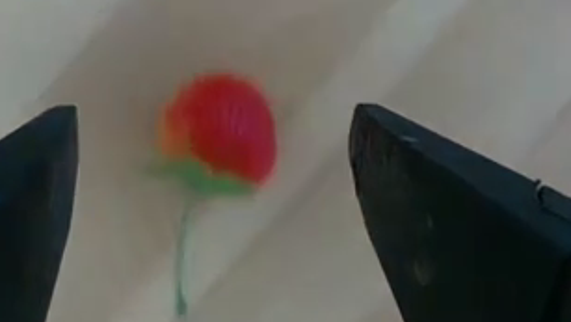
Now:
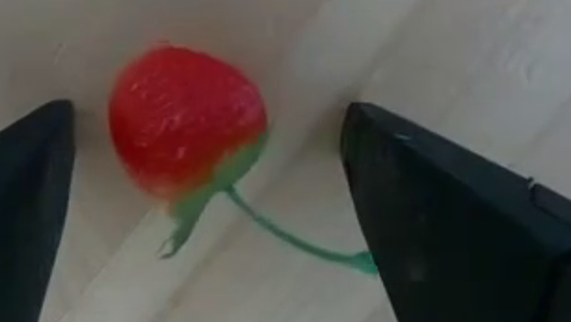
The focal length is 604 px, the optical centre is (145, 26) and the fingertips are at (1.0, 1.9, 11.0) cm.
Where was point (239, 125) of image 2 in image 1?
[255, 149]
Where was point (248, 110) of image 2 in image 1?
[263, 139]
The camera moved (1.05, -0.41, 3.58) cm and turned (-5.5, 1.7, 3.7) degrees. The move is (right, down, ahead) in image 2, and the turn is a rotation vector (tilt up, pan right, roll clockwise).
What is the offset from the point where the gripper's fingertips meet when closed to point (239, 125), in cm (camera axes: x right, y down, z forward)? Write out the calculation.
Same point in image 1: (255, 149)
Lens distortion: small
With the camera's turn undone = (255, 149) rotated by (5.5, -1.7, -3.7) degrees = (241, 83)
Shift in y = 83 - 125 = -42 px
Pixels from centre = 83 - 26 = 57 px
Depth = (focal length * move down - pixels from centre * move ahead) / shift = (604 * (-0.41) - 57 * 3.58) / (-42) = (-247.64 - 204.06) / (-42) = -451.7 / (-42) = 10.8 cm
Right of the camera = (x - centre x) * depth / focal length = (239 - 145) * 10.8 / 604 = 1.7 cm
Down from the camera = (y - centre y) * depth / focal length = (125 - 26) * 10.8 / 604 = 1.8 cm
From the fingertips = (right, down, depth) - fingertips = (1.7, 1.8, 10.8) - (1.0, 1.9, 11.0) = (0.7, -0.1, -0.2) cm
Between the fingers? yes
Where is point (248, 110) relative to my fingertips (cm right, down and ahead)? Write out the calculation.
Same point in image 1: (263, 139)
Lens distortion: small
With the camera's turn undone = (263, 139) rotated by (5.5, -1.7, -3.7) degrees = (248, 72)
Shift in y = 72 - 110 = -38 px
Pixels from centre = 72 - 26 = 46 px
Depth = (focal length * move down - pixels from centre * move ahead) / shift = (604 * (-0.41) - 46 * 3.58) / (-38) = (-247.64 - 164.68) / (-38) = -412.32 / (-38) = 10.9 cm
Right of the camera = (x - centre x) * depth / focal length = (248 - 145) * 10.9 / 604 = 1.9 cm
Down from the camera = (y - centre y) * depth / focal length = (110 - 26) * 10.9 / 604 = 1.5 cm
From the fingertips = (right, down, depth) - fingertips = (1.9, 1.5, 10.9) - (1.0, 1.9, 11.0) = (0.9, -0.4, -0.1) cm
Between the fingers? yes
